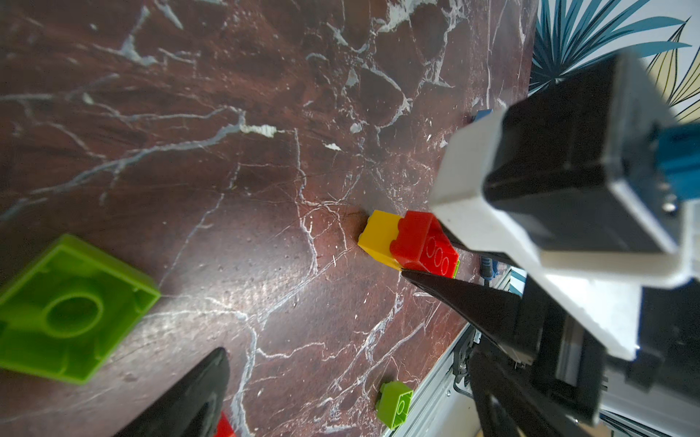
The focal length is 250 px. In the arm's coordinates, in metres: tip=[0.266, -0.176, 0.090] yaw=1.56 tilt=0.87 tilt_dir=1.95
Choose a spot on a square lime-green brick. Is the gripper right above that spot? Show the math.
Square lime-green brick: at (78, 298)
Going straight down, the gripper lands at: (256, 293)
Gap right in the image ~ -0.067 m
Gap up in the image ~ 0.027 m, after correcting for the viewing angle (in raw pixels, the point is below the landing spot)
Image right, in the arm's axes = (cos(yaw), sin(yaw)) = (cos(1.56), sin(1.56)) = (0.011, 1.000)
Image up, in the arm's axes = (-sin(yaw), cos(yaw)) = (-1.000, 0.011)
Move = gap right * image right + gap up * image up = -0.067 * (0.011, 1.000) + 0.027 * (-1.000, 0.011) = (-0.028, -0.067) m
Goal = tip + move = (0.266, -0.176) + (-0.028, -0.067) = (0.238, -0.243) m
Distance to move = sqrt((-0.028)**2 + (-0.067)**2) = 0.073 m
Lined up (within 0.02 m)? 0.073 >= 0.02, so no
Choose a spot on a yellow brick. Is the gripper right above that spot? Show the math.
Yellow brick: at (380, 232)
Going straight down, the gripper lands at: (256, 293)
Gap right in the image ~ 0.090 m
Gap up in the image ~ 0.023 m
Image right, in the arm's axes = (cos(yaw), sin(yaw)) = (cos(1.56), sin(1.56)) = (0.011, 1.000)
Image up, in the arm's axes = (-sin(yaw), cos(yaw)) = (-1.000, 0.011)
Move = gap right * image right + gap up * image up = 0.090 * (0.011, 1.000) + 0.023 * (-1.000, 0.011) = (-0.022, 0.090) m
Goal = tip + move = (0.266, -0.176) + (-0.022, 0.090) = (0.244, -0.086) m
Distance to move = sqrt((-0.022)**2 + 0.090**2) = 0.093 m
Lined up (within 0.02 m)? 0.093 >= 0.02, so no
